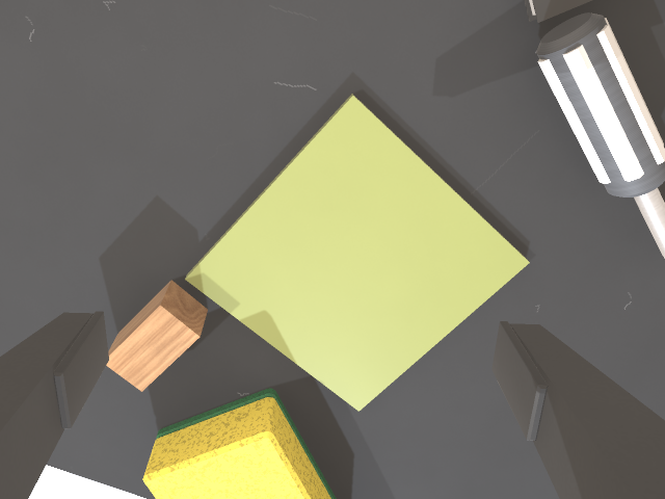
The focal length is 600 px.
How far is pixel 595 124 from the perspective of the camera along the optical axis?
0.760 ft

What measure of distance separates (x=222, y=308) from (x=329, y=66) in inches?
4.68

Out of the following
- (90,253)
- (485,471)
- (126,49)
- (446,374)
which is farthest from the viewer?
(485,471)

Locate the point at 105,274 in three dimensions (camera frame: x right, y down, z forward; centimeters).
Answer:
(-10.4, 1.2, 27.0)

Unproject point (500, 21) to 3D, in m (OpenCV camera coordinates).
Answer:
(0.064, -0.088, 0.237)

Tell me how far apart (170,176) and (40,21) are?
0.252 ft

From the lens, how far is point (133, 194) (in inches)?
10.07

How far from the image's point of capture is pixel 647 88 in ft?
0.821

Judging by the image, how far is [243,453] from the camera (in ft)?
0.884

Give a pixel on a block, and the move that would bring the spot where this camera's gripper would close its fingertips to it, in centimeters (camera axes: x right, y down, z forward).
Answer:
[157,336], offset (-6.8, 1.6, 11.3)

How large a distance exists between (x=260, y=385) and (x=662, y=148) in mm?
202

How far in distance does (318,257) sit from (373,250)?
0.080ft

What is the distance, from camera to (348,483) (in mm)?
325

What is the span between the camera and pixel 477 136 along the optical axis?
0.834 ft

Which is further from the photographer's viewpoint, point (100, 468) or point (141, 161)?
point (100, 468)

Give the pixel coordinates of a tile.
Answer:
(355, 258)

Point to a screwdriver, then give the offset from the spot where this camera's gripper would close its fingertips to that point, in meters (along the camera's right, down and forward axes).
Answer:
[612, 122], offset (0.110, -0.068, 0.085)

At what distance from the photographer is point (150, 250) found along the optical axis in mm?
266

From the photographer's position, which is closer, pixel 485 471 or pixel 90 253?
pixel 90 253

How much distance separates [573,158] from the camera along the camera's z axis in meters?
0.260
